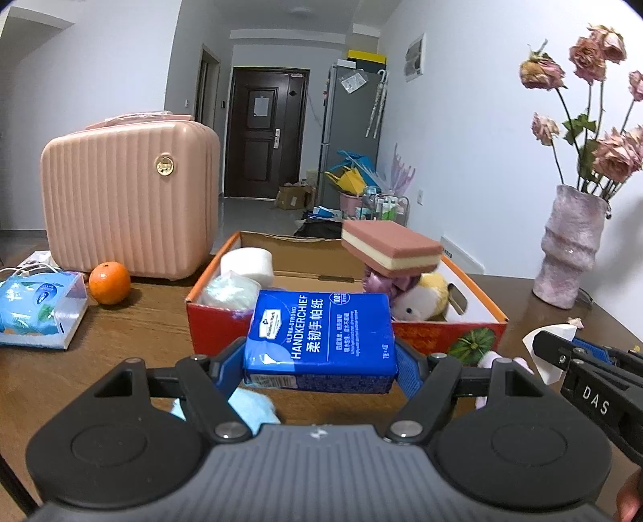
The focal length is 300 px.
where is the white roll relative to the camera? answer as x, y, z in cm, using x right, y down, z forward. (-7.6, -0.8, 30.8)
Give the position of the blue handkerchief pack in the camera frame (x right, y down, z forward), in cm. (0.0, 3.2, 14.1)
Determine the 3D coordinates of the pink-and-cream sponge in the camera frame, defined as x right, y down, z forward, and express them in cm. (6.6, -1.8, 27.1)
